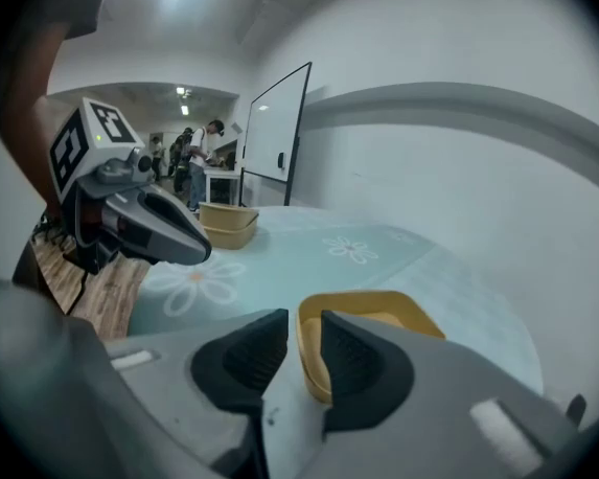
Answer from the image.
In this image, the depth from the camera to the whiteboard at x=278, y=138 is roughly 112.2 centimetres.
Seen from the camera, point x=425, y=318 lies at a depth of 16.2 centimetres.
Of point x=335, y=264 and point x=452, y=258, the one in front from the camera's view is point x=335, y=264.
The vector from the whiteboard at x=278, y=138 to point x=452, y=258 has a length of 135.4 centimetres.
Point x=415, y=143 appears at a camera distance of 62.8 centimetres.
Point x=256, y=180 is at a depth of 237.6 centimetres.
